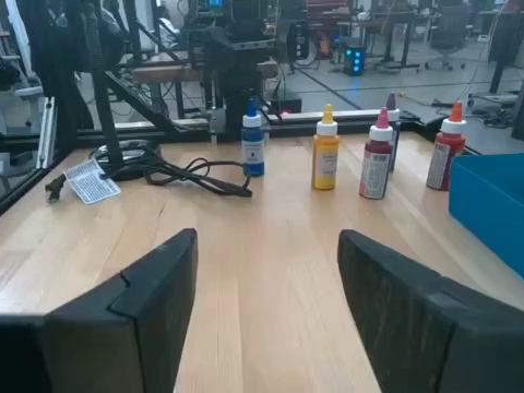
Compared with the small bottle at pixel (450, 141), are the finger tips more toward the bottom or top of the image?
Bottom
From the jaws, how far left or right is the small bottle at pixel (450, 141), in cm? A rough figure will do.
Right 27 cm
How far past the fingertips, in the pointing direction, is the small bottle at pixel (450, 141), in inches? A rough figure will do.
14 in
